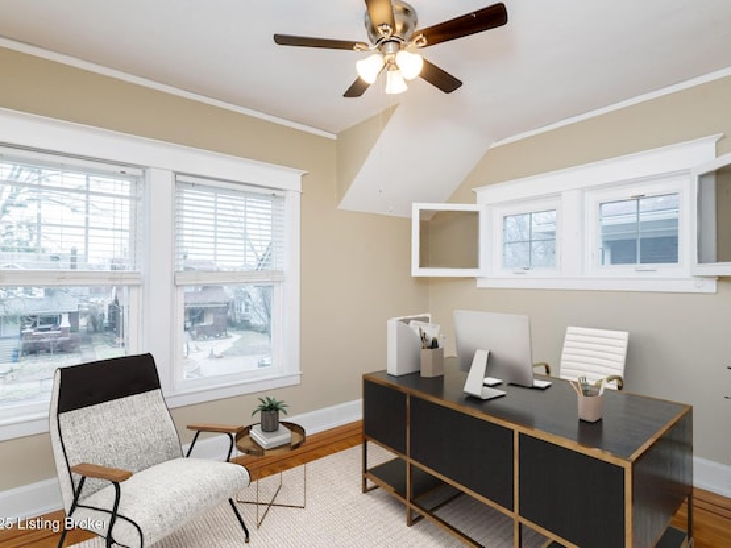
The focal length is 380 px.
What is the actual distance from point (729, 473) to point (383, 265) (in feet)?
10.1

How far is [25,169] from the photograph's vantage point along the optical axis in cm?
244

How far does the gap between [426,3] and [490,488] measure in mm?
2360

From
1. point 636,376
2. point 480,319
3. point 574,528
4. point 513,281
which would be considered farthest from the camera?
point 513,281

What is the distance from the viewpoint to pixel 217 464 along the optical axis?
2.08 m

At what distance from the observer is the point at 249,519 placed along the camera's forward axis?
2.29m

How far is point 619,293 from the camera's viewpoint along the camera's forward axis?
285cm

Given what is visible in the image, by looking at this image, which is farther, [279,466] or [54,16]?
[279,466]

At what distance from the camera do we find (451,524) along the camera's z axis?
2.15 meters

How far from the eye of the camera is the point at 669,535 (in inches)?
71.0

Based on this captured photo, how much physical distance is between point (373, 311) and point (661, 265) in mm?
2502

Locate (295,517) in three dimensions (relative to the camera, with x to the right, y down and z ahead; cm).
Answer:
(-41, 144, 230)

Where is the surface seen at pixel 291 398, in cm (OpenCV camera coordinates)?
(-64, 110, 343)

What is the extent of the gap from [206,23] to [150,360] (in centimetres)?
197

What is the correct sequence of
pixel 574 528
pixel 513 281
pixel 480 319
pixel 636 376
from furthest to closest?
pixel 513 281
pixel 636 376
pixel 480 319
pixel 574 528

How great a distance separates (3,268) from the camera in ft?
7.75

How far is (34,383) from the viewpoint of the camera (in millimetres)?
2489

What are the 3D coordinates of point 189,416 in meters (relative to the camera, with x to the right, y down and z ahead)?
(-1.30, 1.06, 2.94)

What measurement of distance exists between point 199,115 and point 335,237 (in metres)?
1.48

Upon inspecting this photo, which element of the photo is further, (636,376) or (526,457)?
(636,376)

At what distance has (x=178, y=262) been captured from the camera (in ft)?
9.75

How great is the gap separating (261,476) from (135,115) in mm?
2664

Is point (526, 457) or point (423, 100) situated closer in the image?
point (526, 457)
